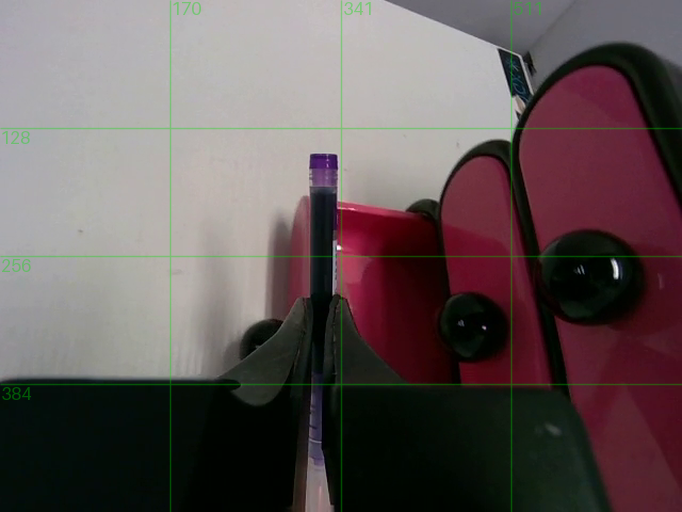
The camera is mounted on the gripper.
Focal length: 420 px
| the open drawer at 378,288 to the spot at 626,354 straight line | 0.162 metres |
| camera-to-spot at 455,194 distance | 0.230 metres |
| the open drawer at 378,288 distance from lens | 0.276 metres |
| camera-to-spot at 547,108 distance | 0.171 metres |
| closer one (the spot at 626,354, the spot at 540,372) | the spot at 626,354 |
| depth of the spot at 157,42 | 0.292 metres |
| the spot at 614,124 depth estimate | 0.143 metres |
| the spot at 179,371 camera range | 0.213 metres |
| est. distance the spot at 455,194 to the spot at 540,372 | 0.109 metres |
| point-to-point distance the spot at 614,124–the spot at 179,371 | 0.218 metres |
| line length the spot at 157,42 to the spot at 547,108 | 0.264 metres |
